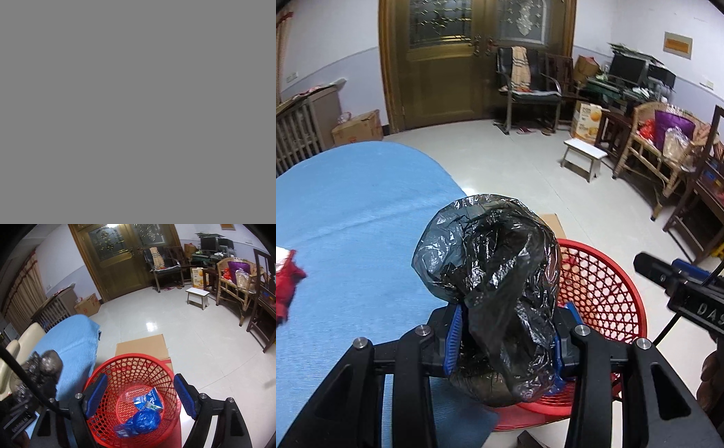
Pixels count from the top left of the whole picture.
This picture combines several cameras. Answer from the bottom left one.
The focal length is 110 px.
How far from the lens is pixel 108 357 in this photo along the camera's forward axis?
3.714 ft

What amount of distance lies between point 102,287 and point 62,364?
2585 millimetres

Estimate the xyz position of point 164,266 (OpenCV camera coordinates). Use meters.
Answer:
(0.563, -1.762, 1.830)

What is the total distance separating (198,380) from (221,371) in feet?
0.753

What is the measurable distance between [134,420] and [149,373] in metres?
0.141

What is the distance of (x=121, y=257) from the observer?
1747 mm

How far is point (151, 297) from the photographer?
184.6 cm

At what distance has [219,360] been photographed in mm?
716

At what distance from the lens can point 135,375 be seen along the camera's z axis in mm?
330

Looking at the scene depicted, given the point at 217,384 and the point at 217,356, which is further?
the point at 217,356

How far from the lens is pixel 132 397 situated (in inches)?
12.94

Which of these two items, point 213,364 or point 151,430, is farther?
point 213,364

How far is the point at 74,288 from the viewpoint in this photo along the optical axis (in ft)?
6.439

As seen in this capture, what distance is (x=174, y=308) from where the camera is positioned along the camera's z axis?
1397 millimetres

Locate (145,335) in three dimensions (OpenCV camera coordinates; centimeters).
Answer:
(7.0, -11.1, 119.9)

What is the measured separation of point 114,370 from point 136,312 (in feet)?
4.716

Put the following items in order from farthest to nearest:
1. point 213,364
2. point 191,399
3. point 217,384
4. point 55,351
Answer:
1. point 213,364
2. point 217,384
3. point 55,351
4. point 191,399
